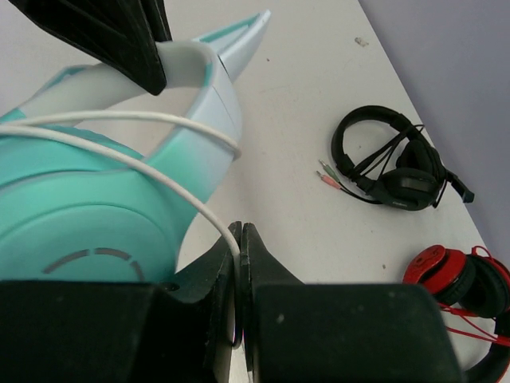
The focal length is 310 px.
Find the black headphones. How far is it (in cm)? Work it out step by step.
Location: (411, 187)
Endpoints: (345, 116), (435, 206)
Size in the image = √((435 − 345)² + (206 − 116)²) = 127 px
Actual size ≈ 20.2 cm
Distance = focal length × actual size / size in the image = 310 × 20.2 / 127 = 49.3 cm
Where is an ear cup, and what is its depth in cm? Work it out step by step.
Location: (488, 298)
Endpoints: (481, 317), (491, 265)
Size in the image = √((491 − 481)² + (317 − 265)²) = 53 px
Actual size ≈ 7.7 cm
Distance = focal length × actual size / size in the image = 310 × 7.7 / 53 = 45.0 cm
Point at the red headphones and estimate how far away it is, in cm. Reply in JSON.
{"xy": [472, 279], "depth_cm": 40.1}
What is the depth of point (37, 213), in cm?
8.1
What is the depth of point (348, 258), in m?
0.464
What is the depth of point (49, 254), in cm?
8.2
